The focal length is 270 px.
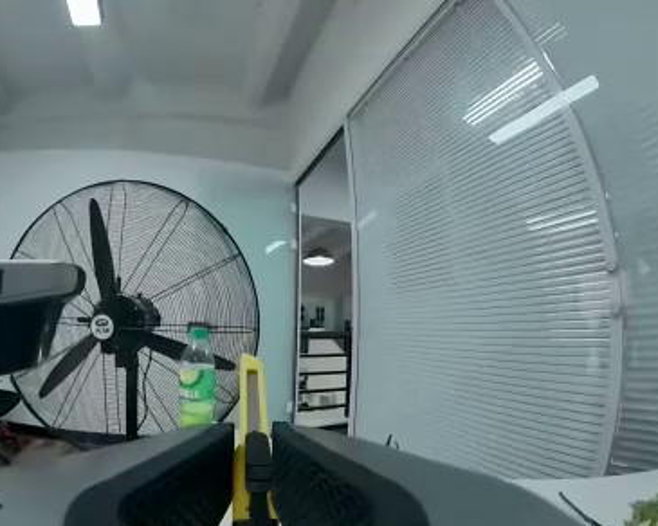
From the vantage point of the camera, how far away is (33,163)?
1.45 m

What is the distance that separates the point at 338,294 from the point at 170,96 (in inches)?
103.81

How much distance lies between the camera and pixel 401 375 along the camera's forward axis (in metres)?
1.16

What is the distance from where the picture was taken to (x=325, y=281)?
9.201 ft

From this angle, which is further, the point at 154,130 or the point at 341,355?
the point at 341,355

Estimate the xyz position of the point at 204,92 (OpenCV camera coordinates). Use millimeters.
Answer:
(-1155, -1772, 2350)

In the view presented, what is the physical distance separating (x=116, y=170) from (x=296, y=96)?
1847mm

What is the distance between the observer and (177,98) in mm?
2208

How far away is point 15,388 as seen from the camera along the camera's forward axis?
1.238 ft

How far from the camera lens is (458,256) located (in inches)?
39.46

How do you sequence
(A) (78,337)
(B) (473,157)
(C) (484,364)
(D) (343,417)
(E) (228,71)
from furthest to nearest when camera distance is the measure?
(D) (343,417)
(E) (228,71)
(B) (473,157)
(C) (484,364)
(A) (78,337)

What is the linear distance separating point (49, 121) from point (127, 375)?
110.89 inches

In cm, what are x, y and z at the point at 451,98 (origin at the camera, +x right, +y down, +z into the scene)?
(52.1, -66.2, 104.2)

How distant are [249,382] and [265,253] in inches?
86.08

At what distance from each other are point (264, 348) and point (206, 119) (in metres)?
2.20

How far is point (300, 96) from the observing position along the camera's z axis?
2.47m

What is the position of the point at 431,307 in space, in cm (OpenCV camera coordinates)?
(40.9, 16.7, 108.3)

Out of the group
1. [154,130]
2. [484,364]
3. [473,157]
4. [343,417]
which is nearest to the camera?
[484,364]

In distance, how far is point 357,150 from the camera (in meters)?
1.64

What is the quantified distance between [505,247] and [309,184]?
6.166ft

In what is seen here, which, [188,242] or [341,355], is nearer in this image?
[188,242]

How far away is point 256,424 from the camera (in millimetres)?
106

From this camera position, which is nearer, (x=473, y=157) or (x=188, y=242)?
(x=188, y=242)
